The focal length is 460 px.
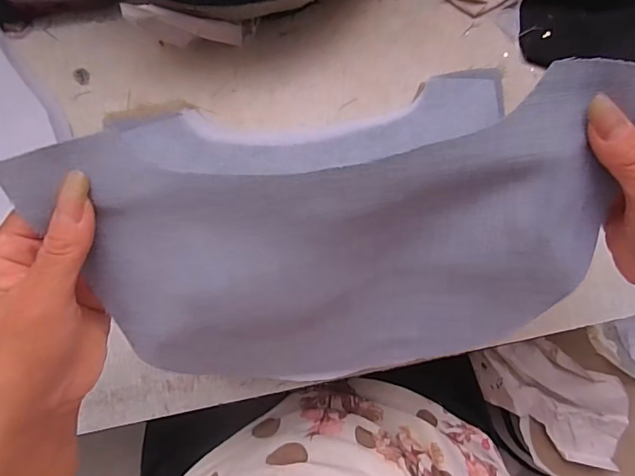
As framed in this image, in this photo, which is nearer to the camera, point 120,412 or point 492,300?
point 492,300

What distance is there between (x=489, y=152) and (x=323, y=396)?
1.086 ft

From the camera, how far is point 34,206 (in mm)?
218

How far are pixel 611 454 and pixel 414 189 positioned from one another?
2.055 feet

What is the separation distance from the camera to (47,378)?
0.716 ft

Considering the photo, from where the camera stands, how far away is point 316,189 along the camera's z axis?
0.225 metres

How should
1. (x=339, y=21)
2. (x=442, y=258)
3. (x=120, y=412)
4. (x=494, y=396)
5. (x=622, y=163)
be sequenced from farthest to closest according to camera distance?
(x=494, y=396) > (x=339, y=21) > (x=120, y=412) > (x=442, y=258) > (x=622, y=163)

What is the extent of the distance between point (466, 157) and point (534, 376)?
0.522 metres

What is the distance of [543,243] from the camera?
0.226 m

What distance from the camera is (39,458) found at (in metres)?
0.233

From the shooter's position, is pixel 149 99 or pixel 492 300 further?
pixel 149 99

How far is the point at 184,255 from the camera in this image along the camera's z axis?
230 mm

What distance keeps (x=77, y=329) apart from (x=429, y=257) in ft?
0.596

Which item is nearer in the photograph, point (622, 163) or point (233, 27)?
point (622, 163)

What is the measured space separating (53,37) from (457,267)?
0.360 meters

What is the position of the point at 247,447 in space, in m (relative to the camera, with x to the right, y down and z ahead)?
(-0.061, 0.187, 0.420)

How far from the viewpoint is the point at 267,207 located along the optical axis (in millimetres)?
228

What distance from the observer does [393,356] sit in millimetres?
321

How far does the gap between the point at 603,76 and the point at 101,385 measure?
1.232ft

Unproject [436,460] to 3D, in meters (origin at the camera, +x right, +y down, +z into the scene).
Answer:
(0.105, 0.194, 0.400)

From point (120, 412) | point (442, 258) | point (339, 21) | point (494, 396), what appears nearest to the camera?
point (442, 258)

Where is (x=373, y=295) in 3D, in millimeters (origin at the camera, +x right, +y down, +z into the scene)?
(35, 35, 279)

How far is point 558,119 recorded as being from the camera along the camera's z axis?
0.211m
